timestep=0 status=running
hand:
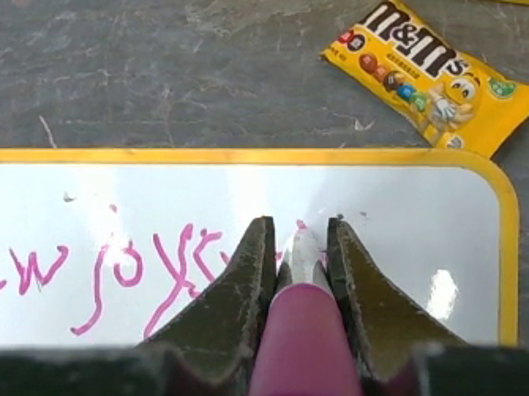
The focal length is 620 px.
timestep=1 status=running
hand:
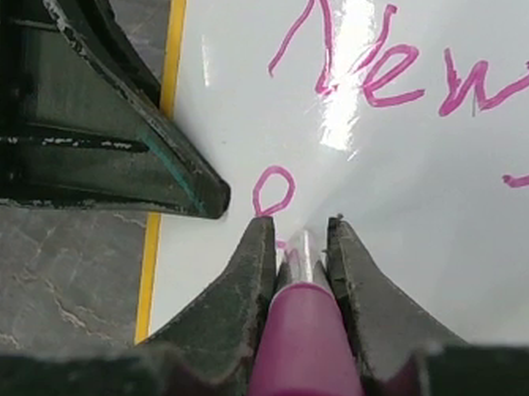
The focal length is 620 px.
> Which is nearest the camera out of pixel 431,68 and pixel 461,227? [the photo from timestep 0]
Pixel 461,227, by the look of it.
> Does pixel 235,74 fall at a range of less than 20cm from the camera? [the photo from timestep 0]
No
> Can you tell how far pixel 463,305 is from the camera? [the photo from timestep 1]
Depth: 19.3cm.
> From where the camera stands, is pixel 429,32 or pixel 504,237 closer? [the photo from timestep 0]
Going with pixel 504,237.
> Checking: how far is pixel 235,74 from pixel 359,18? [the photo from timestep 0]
9.3cm
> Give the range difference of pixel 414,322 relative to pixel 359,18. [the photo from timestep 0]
I'd say -31.7cm.
